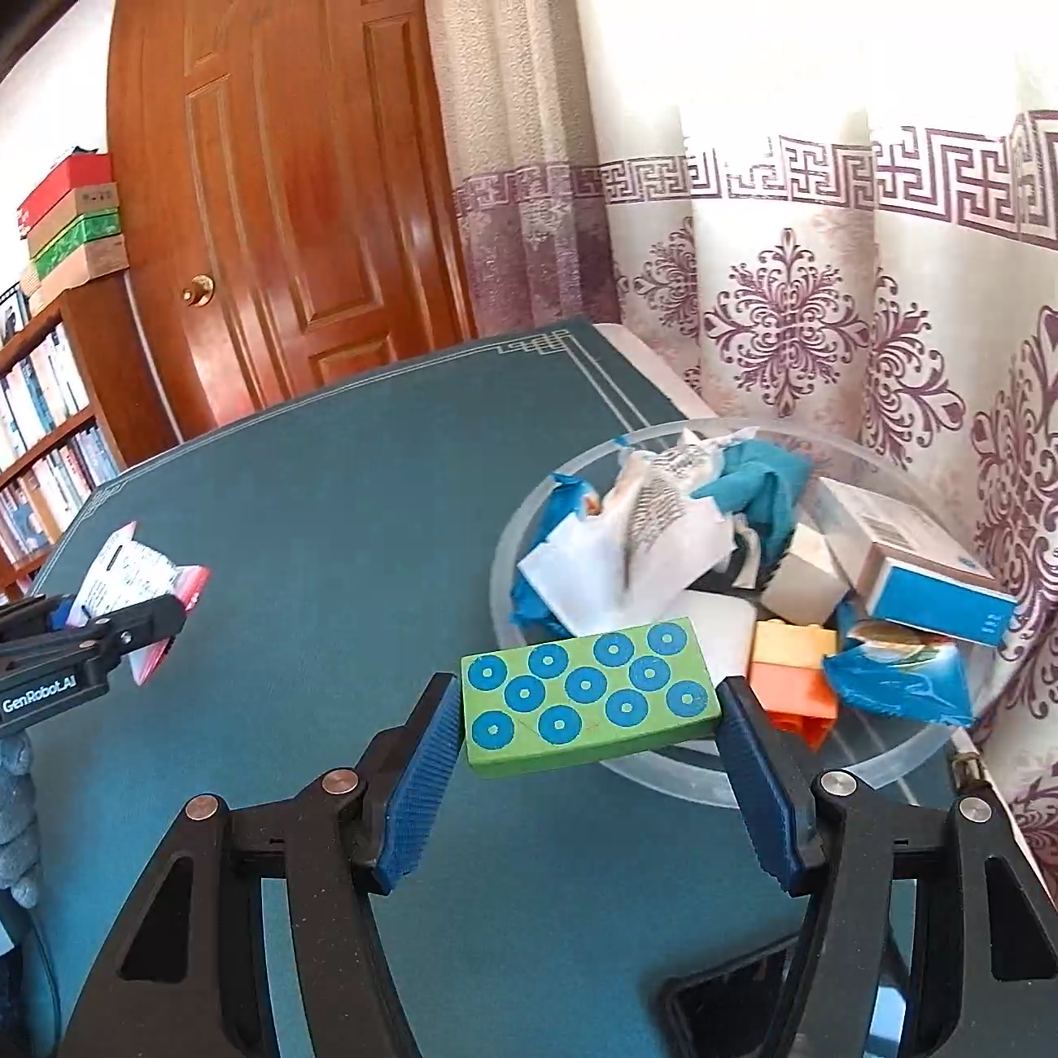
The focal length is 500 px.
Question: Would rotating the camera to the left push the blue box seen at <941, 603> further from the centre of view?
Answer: yes

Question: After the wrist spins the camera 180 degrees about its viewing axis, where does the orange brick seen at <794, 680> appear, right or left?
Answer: left

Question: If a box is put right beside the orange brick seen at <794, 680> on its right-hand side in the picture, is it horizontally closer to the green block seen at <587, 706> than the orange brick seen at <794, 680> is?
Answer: no

